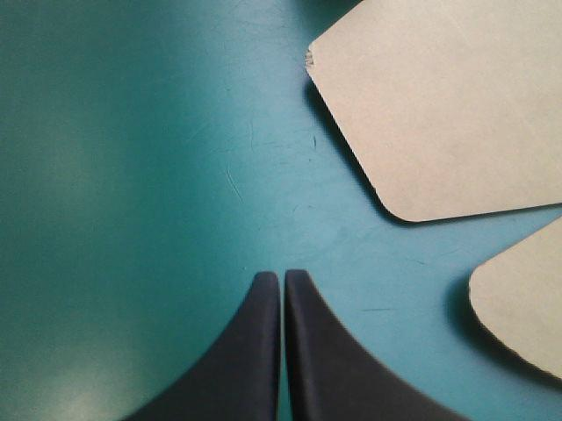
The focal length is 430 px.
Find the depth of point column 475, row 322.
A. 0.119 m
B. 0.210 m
B. 0.210 m
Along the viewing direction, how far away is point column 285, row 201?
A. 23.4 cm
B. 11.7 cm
A. 23.4 cm
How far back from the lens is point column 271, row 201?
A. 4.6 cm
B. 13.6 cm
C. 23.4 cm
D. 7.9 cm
C. 23.4 cm
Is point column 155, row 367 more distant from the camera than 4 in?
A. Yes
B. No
A. Yes
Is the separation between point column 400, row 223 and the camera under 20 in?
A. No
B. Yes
B. Yes
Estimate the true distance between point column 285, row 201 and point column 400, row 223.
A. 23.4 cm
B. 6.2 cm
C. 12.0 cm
B. 6.2 cm
